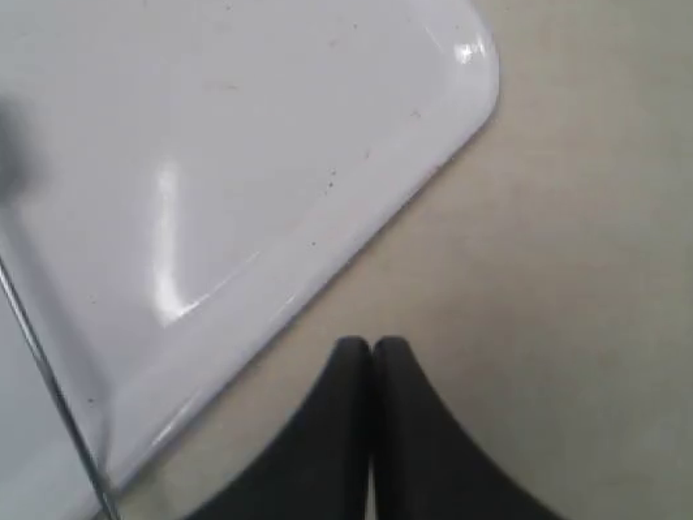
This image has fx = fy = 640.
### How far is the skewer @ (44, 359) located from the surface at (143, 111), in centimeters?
It comes to 7.1 centimeters.

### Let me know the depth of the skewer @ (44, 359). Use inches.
It's roughly 6.6 inches from the lens.

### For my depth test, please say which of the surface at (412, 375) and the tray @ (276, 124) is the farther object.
The tray @ (276, 124) is further.

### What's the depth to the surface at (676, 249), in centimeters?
It's about 30.5 centimeters away.

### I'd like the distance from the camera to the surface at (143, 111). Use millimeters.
Its depth is about 183 millimeters.

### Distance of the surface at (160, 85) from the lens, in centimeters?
That's 18.6 centimeters.

